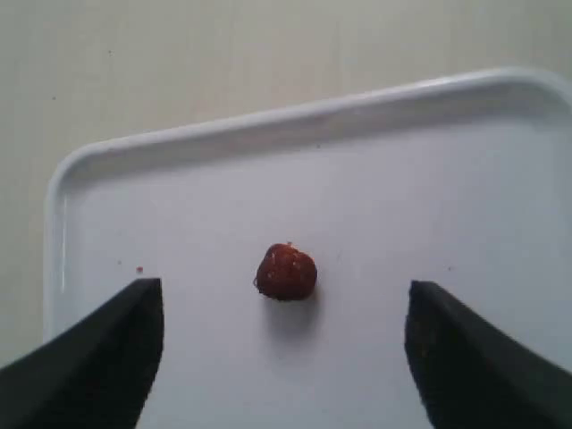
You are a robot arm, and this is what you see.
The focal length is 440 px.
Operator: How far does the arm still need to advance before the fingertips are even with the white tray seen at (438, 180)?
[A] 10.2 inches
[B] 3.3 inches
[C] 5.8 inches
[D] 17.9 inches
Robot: [B]
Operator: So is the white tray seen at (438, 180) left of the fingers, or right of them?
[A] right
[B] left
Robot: [A]
